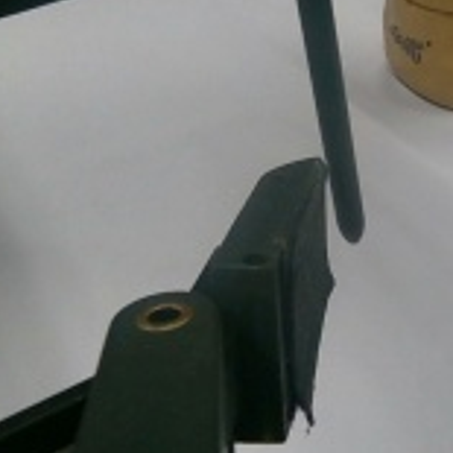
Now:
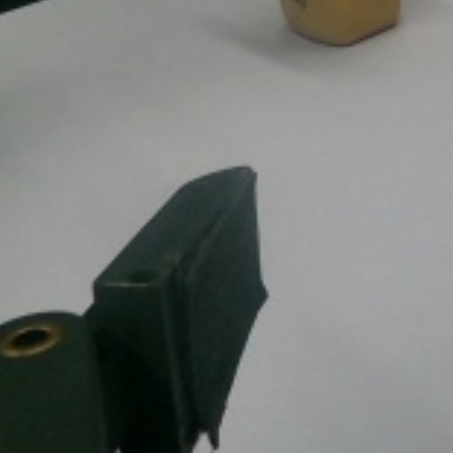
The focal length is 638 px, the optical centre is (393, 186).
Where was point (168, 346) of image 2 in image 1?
on the gripper
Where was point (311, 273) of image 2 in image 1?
out of view
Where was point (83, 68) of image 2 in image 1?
[157, 97]
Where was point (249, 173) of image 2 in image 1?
on the gripper
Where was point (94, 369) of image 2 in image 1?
on the gripper
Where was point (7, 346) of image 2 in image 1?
on the gripper
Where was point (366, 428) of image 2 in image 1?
out of view
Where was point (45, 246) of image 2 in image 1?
hidden
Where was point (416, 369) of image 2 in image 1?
out of view
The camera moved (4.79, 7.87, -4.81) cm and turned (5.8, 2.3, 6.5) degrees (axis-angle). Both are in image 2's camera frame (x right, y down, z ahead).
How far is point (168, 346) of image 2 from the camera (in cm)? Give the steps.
In image 1: it moves with the camera, so can't triangulate
Estimated depth ≈ 6.8 cm
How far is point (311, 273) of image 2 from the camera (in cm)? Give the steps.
In image 1: out of view, so can't triangulate
Estimated depth ≈ 23.9 cm
